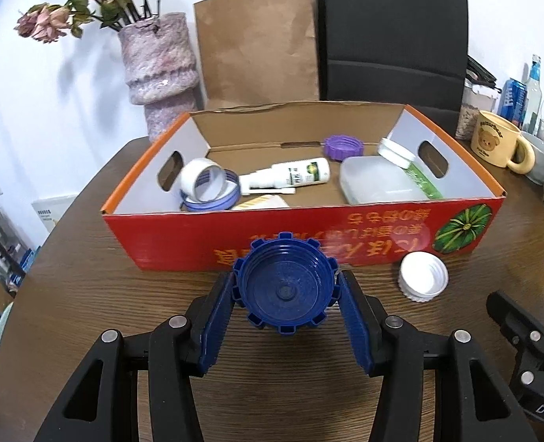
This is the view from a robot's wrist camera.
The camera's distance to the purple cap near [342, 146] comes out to 29.0 cm.
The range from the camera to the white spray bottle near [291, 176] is 24.7 cm.
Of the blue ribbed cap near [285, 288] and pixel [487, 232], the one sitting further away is pixel [487, 232].
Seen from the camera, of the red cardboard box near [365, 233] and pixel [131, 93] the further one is pixel [131, 93].
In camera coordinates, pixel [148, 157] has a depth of 21.5 cm.
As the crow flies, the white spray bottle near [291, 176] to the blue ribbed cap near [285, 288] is 14.9 cm.
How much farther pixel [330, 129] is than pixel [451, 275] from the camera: 16.3 cm.
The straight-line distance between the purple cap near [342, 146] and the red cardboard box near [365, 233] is 17.5 cm.
